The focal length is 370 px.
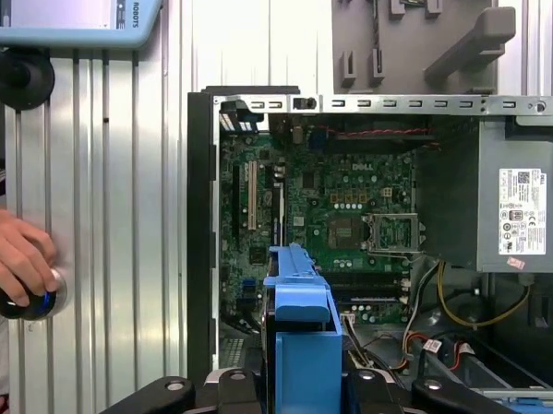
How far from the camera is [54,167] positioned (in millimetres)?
489

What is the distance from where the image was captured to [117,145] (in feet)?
1.60

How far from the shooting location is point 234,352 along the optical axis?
41.8 cm

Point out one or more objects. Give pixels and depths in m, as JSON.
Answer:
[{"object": "silver slatted table", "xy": [118, 217], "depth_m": 0.489}, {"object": "round black knob", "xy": [25, 303], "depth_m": 0.429}]

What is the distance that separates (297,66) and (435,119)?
0.727 ft

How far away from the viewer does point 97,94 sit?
0.49 meters

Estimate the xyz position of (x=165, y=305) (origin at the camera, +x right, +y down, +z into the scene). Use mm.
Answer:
(-149, 133, 490)

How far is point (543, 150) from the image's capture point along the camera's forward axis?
0.33m

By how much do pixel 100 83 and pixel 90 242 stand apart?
0.21 m

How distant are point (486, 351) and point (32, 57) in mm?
681

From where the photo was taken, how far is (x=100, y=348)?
488mm

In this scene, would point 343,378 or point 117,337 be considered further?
point 117,337

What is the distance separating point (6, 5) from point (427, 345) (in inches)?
26.25

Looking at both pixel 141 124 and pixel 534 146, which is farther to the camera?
pixel 141 124

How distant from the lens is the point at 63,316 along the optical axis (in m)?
0.49

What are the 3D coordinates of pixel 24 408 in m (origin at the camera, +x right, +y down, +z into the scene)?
(-0.346, 0.276, 0.490)

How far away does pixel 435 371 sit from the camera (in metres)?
0.39
